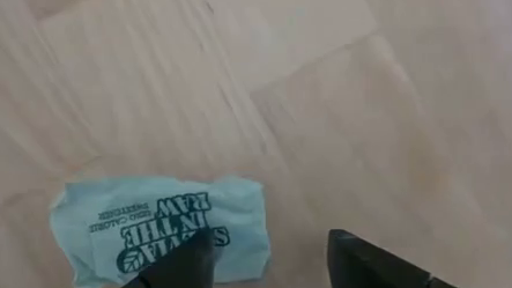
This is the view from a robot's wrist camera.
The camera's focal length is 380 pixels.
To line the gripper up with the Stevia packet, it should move 3.1 cm left and 0.4 cm up.
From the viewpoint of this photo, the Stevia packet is 11.0 cm away.
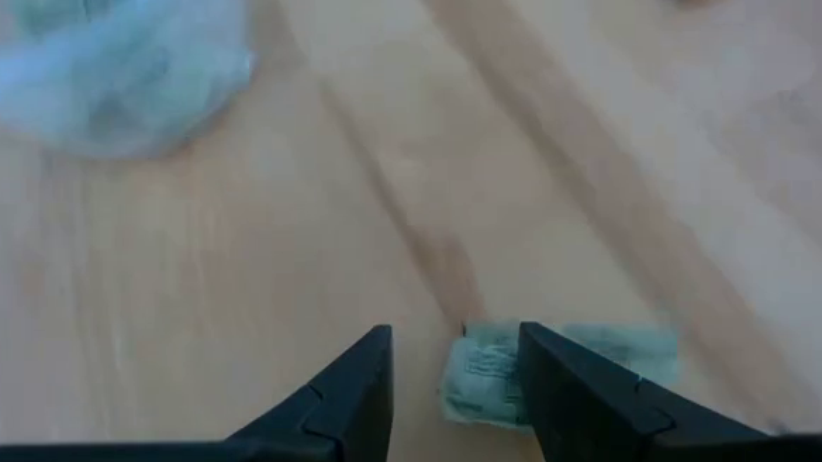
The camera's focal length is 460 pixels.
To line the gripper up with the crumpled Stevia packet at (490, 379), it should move 0.9 cm right and 0.8 cm down.
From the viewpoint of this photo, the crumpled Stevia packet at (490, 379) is 10.7 cm away.
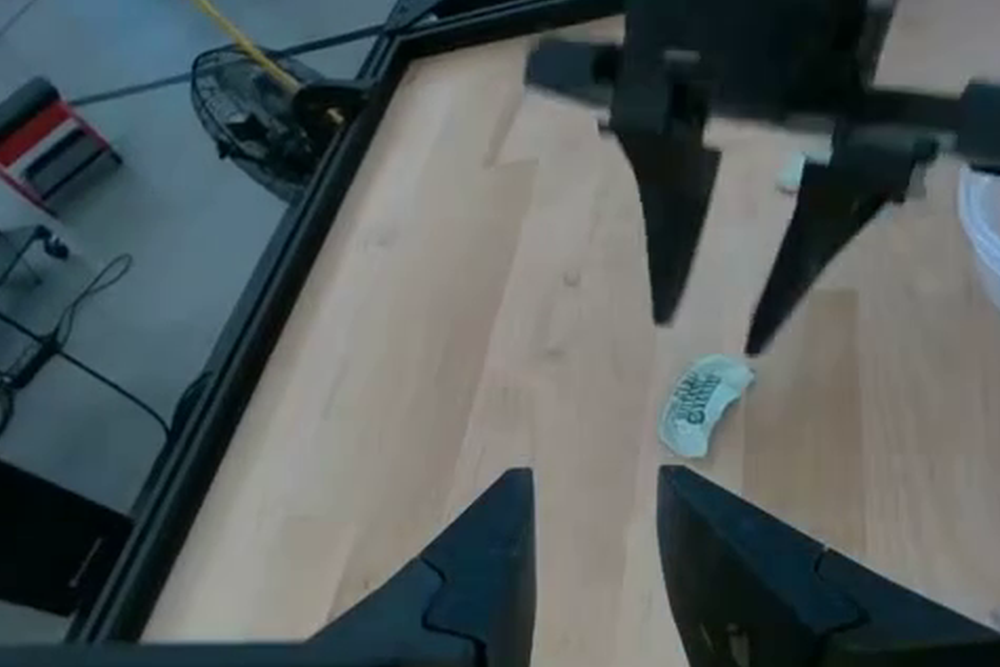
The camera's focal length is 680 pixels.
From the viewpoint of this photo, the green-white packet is 31.7 cm away.
